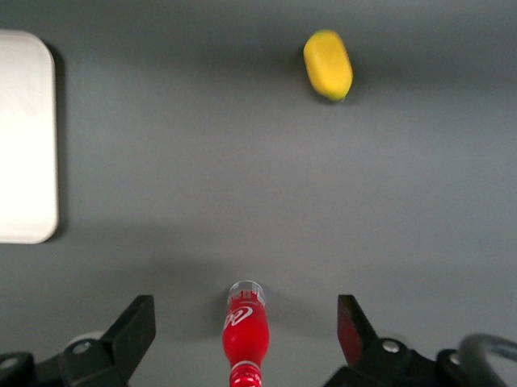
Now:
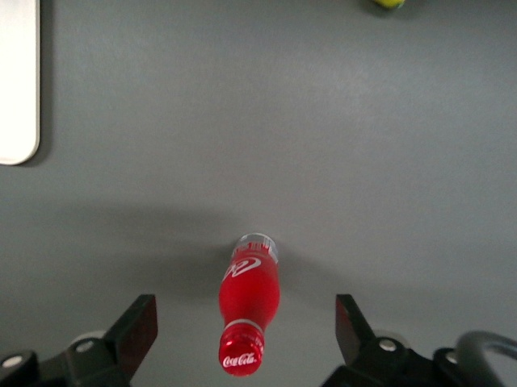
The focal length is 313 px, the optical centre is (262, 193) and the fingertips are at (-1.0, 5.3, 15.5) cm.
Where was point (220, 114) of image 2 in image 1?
[209, 186]
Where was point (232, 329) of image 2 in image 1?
[237, 369]
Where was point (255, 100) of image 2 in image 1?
[236, 174]
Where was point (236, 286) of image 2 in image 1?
[235, 334]
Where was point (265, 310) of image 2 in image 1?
[259, 350]
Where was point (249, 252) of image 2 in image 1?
[242, 301]
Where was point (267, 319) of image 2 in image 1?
[261, 357]
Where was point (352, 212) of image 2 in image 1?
[321, 256]
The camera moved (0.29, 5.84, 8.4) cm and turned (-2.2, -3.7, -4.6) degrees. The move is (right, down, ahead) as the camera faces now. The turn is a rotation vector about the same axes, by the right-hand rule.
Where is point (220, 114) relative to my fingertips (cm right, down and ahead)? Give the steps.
Same point in image 1: (209, 186)
Lens distortion: small
Without the rotation = (209, 186) rotated by (2.2, 3.7, 4.6) degrees = (231, 171)
Disparity in y = 171 - 114 = 57 px
Pixels from centre = 171 - 193 = -22 px
Depth = (focal length * move down - pixels from centre * move ahead) / disparity = (313 * 5.84 - (-22) * 8.4) / 57 = (1827.92 - (-184.8)) / 57 = 2012.72 / 57 = 35.3 cm
Right of the camera ≈ -4.7 cm
Down from the camera ≈ -9.1 cm
Offset = (right, down, depth) - fingertips = (-4.7, -9.1, 35.3) - (-1.0, 5.3, 15.5) = (-3.7, -14.4, 19.8) cm
Would the fingertips close on that exact spot? no
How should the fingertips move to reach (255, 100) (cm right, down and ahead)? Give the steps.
Same point in image 1: (236, 174)
Lens distortion: small
Without the rotation = (236, 174) rotated by (2.2, 3.7, 4.6) degrees = (258, 161)
Disparity in y = 161 - 100 = 61 px
Pixels from centre = 161 - 193 = -32 px
Depth = (focal length * move down - pixels from centre * move ahead) / disparity = (313 * 5.84 - (-32) * 8.4) / 61 = (1827.92 - (-268.8)) / 61 = 2096.72 / 61 = 34.4 cm
Right of the camera ≈ -0.7 cm
Down from the camera ≈ -10.4 cm
Offset = (right, down, depth) - fingertips = (-0.7, -10.4, 34.4) - (-1.0, 5.3, 15.5) = (0.3, -15.7, 18.9) cm
Would the fingertips close on that exact spot? no
